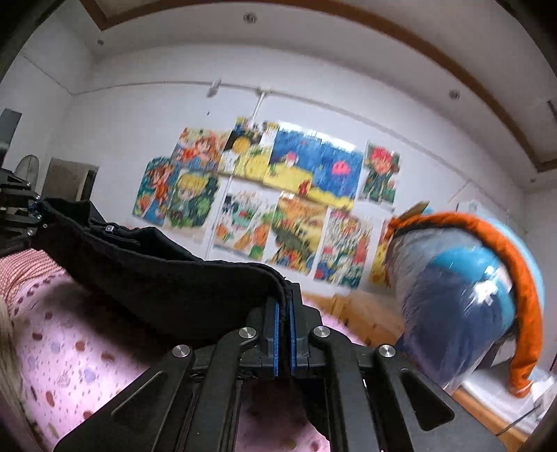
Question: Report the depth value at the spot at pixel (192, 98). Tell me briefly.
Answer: Somewhere near 106.6 centimetres.

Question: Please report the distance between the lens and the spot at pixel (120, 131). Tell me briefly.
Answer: The camera is 104.0 centimetres from the spot at pixel (120, 131).

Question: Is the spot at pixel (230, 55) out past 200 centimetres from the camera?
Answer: no

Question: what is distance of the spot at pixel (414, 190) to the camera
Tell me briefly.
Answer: Looks like 111.2 centimetres.

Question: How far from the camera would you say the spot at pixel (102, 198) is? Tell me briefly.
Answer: That's 103.0 centimetres.

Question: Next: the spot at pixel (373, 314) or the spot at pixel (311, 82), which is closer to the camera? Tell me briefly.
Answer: Should be the spot at pixel (373, 314).

